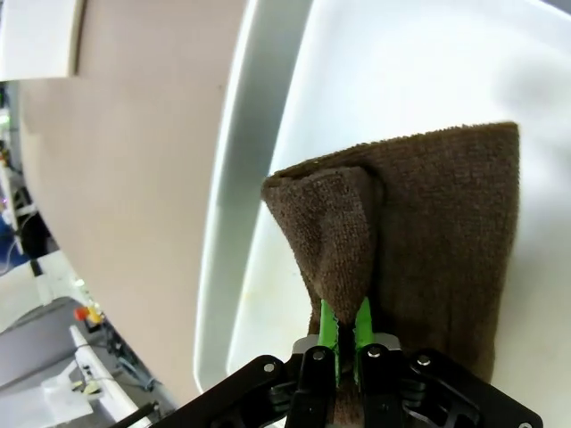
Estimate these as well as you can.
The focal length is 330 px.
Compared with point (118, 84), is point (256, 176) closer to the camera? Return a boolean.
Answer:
true
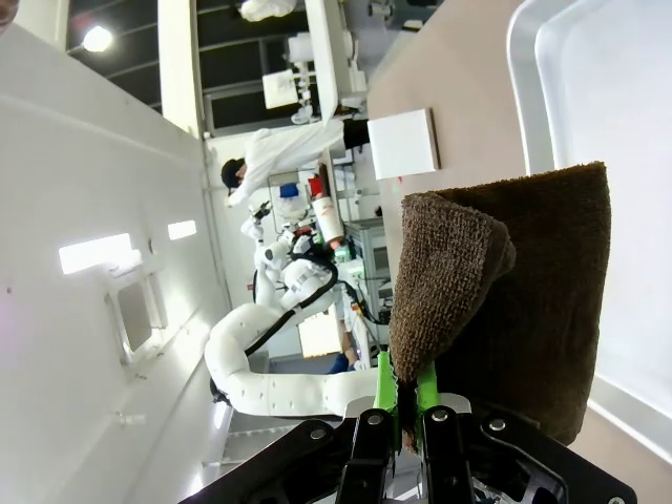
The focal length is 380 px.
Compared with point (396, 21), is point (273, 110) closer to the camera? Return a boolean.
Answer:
false
